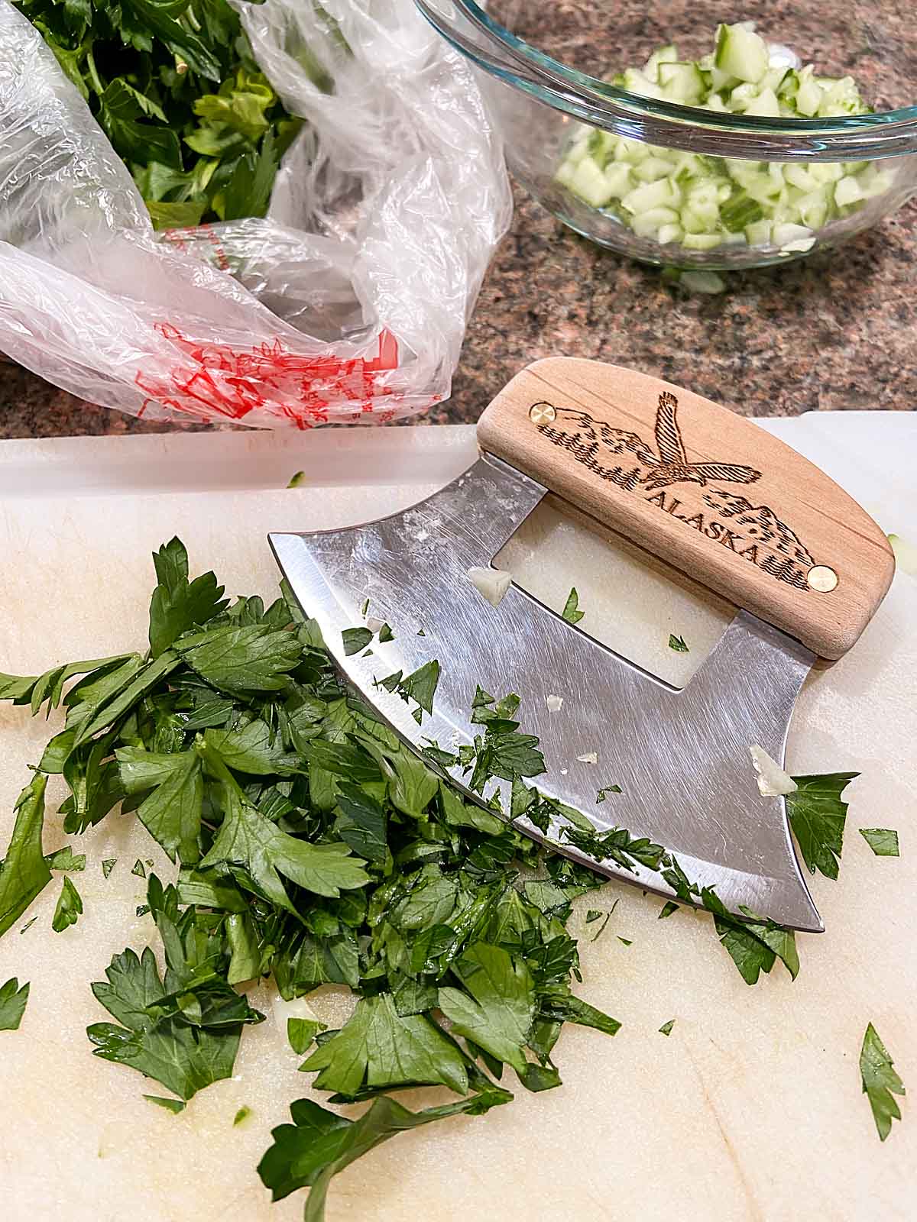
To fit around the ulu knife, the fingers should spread 133 mm.
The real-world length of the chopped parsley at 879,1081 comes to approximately 25 mm.
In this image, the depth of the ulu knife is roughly 387 mm.
